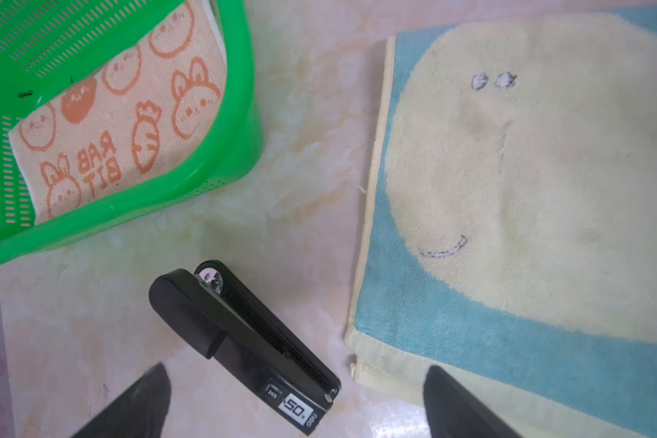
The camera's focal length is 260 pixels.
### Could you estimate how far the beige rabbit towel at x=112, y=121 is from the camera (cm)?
Roughly 24.3 cm from the viewpoint.

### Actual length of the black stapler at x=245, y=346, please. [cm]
around 13.8 cm

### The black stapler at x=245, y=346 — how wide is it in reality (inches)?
I'd put it at 2.1 in.

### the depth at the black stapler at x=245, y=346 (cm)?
17.4 cm, roughly.

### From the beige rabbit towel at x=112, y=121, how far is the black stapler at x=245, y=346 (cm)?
roughly 22.7 cm

